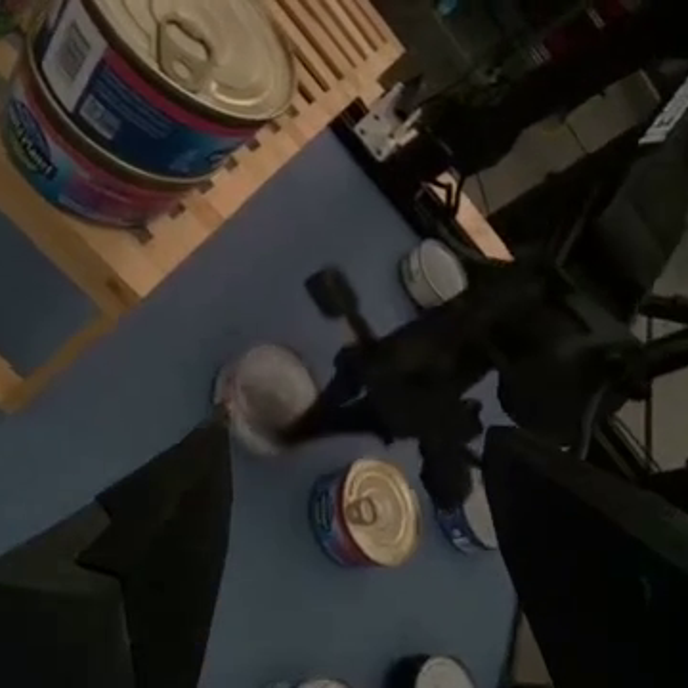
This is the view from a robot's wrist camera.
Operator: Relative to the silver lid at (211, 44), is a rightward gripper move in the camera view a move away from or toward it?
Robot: away from
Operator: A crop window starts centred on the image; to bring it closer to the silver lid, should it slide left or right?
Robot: left
